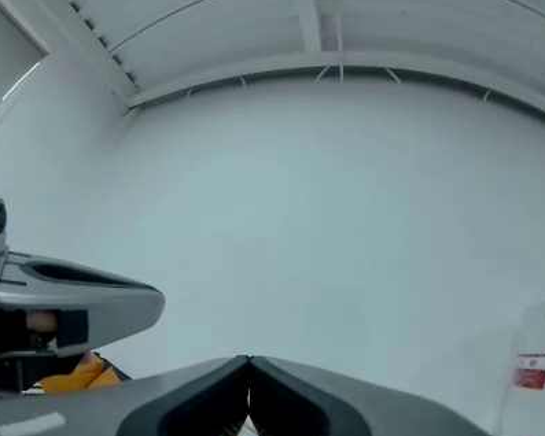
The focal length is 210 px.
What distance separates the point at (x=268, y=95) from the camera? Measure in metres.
1.280 metres
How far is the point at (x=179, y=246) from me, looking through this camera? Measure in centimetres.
87.0 centimetres
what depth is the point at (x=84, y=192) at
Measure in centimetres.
137.6 centimetres
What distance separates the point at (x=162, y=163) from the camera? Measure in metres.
1.196 metres
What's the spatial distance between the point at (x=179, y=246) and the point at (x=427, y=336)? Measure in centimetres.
101.0 centimetres
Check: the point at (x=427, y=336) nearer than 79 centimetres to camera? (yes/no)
yes
